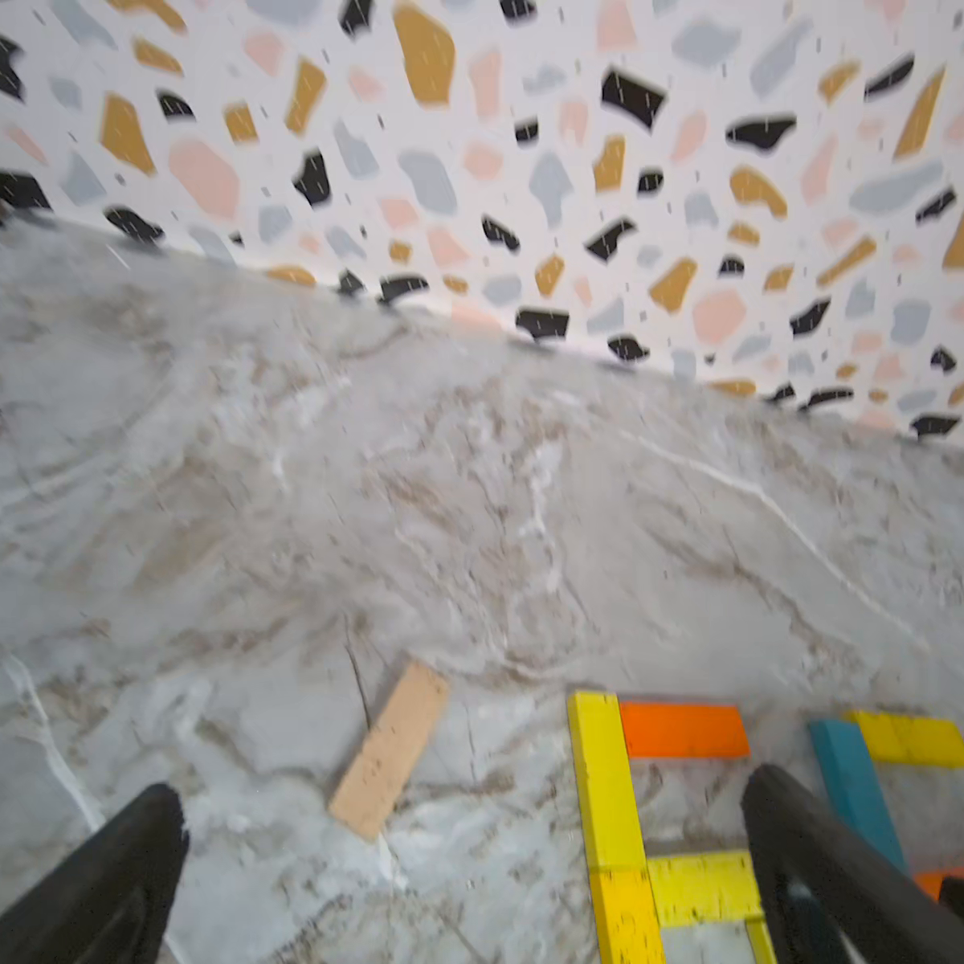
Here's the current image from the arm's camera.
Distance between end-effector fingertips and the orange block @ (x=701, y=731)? Roughly 31.2 centimeters
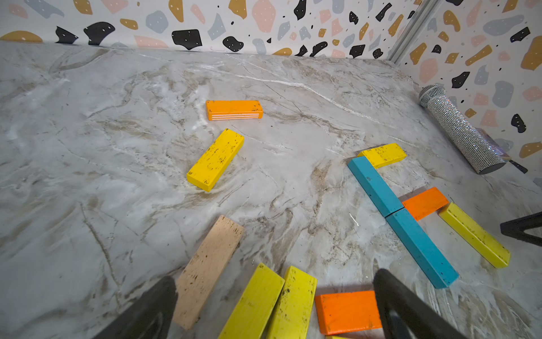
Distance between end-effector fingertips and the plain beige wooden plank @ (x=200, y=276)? Roughly 9.7 centimeters
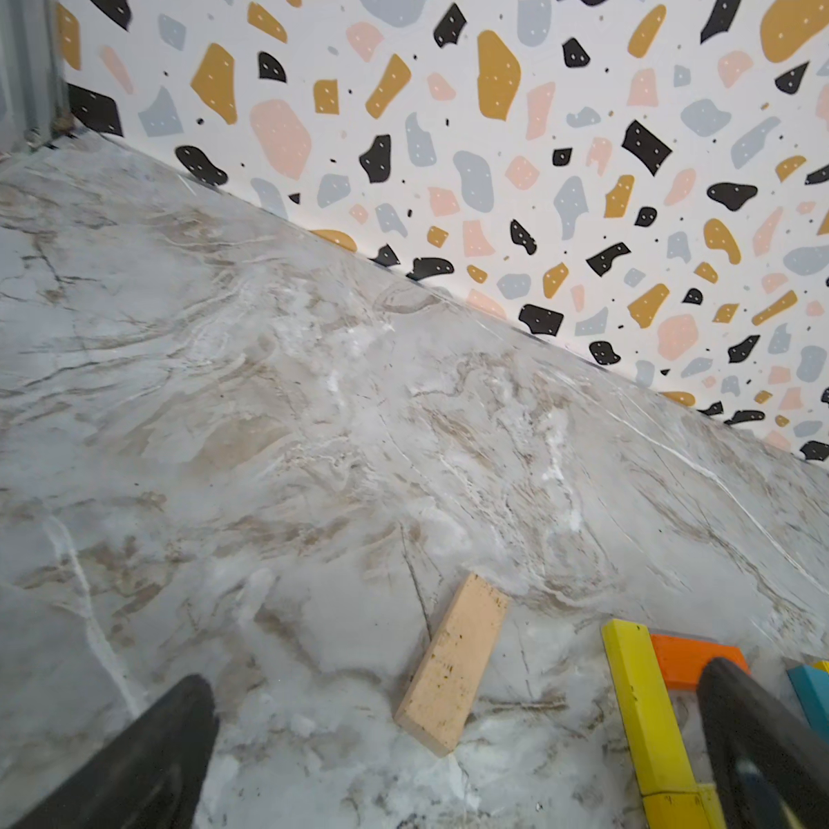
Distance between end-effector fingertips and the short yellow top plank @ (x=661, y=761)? Roughly 23.8 centimeters
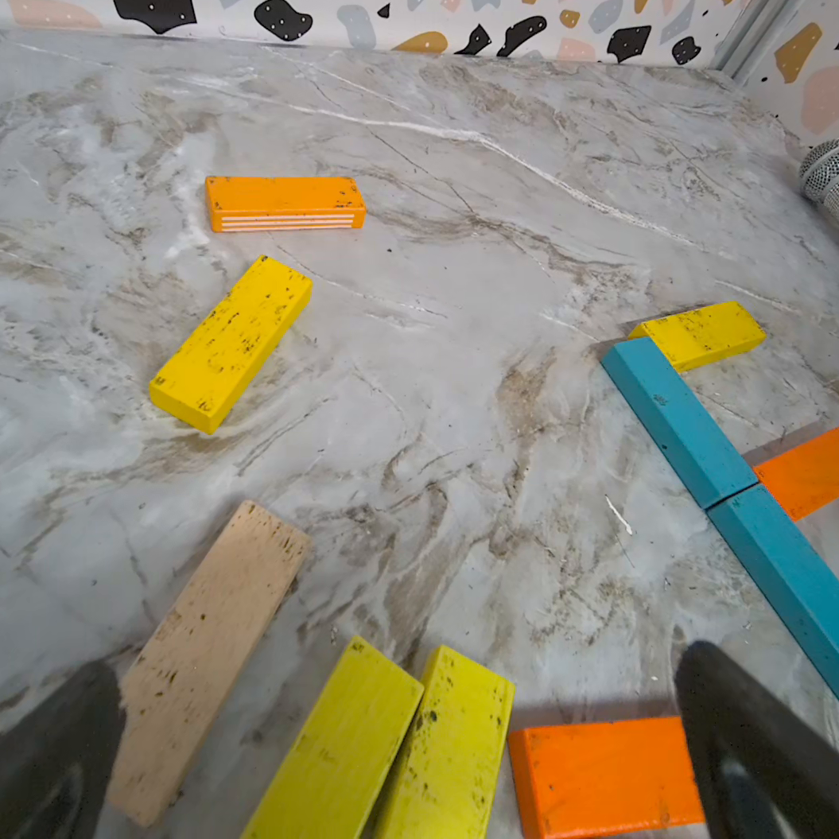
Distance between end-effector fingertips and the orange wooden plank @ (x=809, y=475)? Roughly 28.5 centimeters
